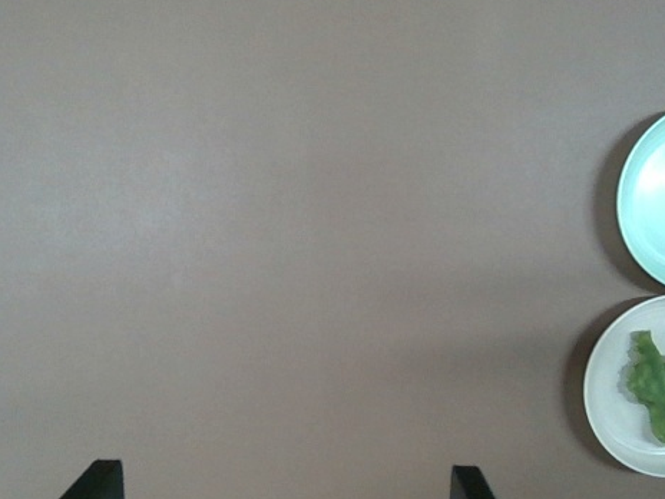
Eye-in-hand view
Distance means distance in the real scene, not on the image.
Let me check the distance from point (159, 198) to point (619, 347).
0.511 meters
Compute the depth of point (125, 58) in camera coordinates.
0.572 meters
For the log: distance between point (265, 350) and point (601, 37)?
0.476 meters
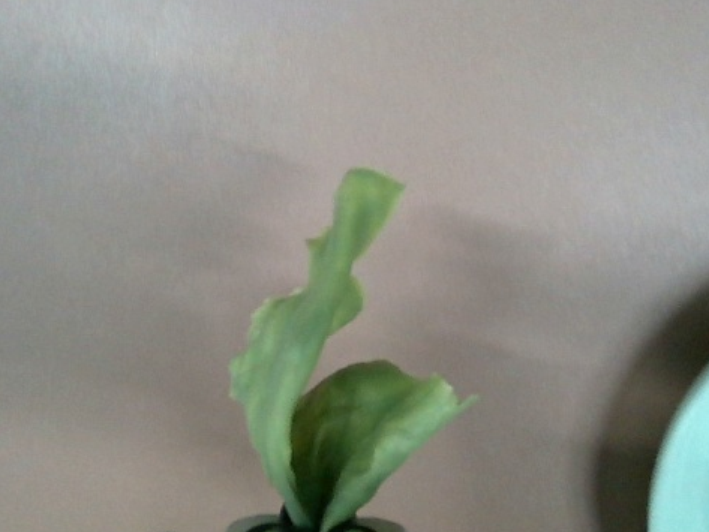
Let me check the distance from the lettuce @ (327, 391) to point (134, 292).
0.126 meters
Compute the depth of point (600, 188) in camera coordinates.
0.208 meters
For the log: distance between point (534, 29) and point (580, 345)?
0.115 meters
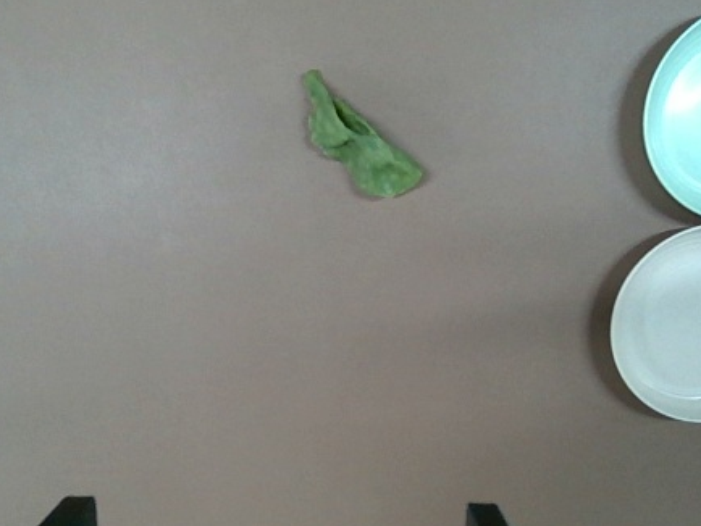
Let me check the distance from the dark green lettuce @ (359, 158) to point (548, 523).
0.432 meters
Compute the depth of the dark green lettuce @ (359, 158) in camera coordinates.
0.582 meters
For the log: distance between point (178, 521) and point (204, 225)?
0.320 meters
